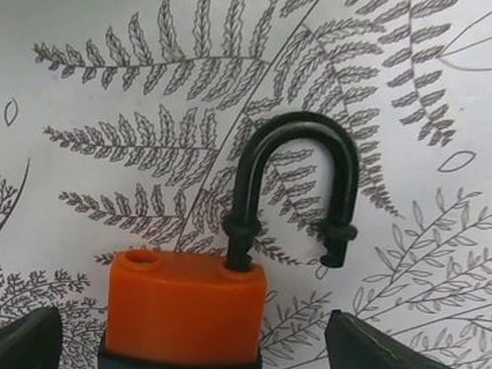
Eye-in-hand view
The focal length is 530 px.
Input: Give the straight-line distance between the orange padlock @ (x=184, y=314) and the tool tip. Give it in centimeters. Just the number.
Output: 1.3
